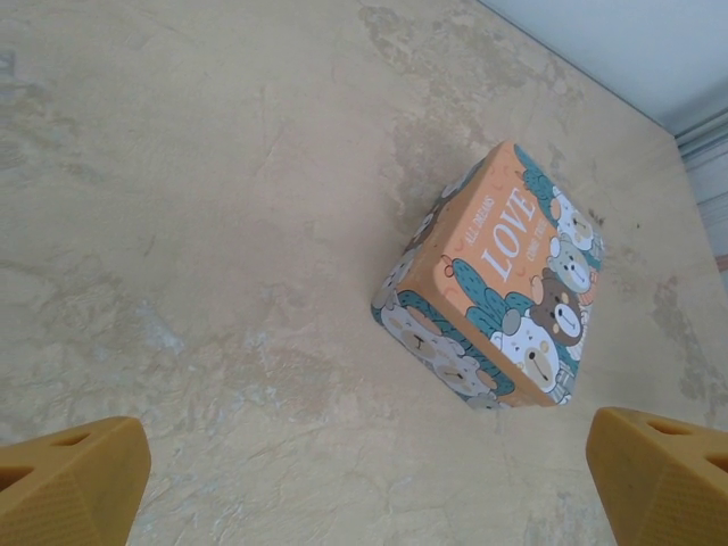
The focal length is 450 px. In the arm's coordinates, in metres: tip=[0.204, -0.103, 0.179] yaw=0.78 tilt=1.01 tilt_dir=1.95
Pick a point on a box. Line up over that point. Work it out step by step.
Box: pixel (486, 296)
Going straight down, the gripper lands at: (192, 460)
Gap right in the image ≈ 0.147 m
Gap up in the image ≈ 0.096 m
Image right, in the arm's axes = (cos(yaw), sin(yaw)) = (cos(0.78), sin(0.78)) = (0.711, 0.703)
Image up, in the arm's axes = (-sin(yaw), cos(yaw)) = (-0.703, 0.711)
Move = gap right × image right + gap up × image up = 0.147 × (0.711, 0.703) + 0.096 × (-0.703, 0.711) = (0.037, 0.172) m
Target = tip + move = (0.204, -0.103) + (0.037, 0.172) = (0.241, 0.069) m
Distance to move = √(0.037² + 0.172²) = 0.176 m
Lined up to begin with (within 0.02 m)? 0.176 ≥ 0.02, so no
